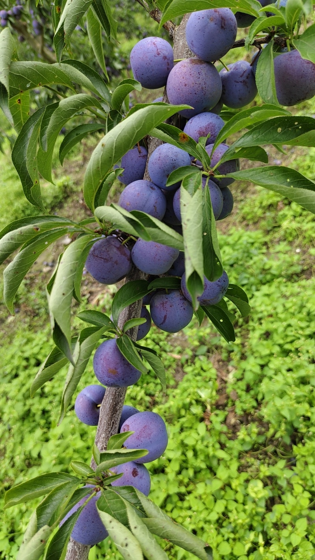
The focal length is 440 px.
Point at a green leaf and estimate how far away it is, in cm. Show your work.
Position in the image: (192, 234)
Edges: (191, 175), (195, 306)
Apparent size = sqrt((195 - 191)^2 + (306 - 175)^2) = 131 px
Actual size: about 10.8 cm
Distance from the camera = focal length * actual size / apparent size = 440 * 10.8 / 131 = 36.3 cm
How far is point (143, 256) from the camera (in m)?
0.531
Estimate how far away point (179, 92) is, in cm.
52.1
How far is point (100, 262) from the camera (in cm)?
53.1
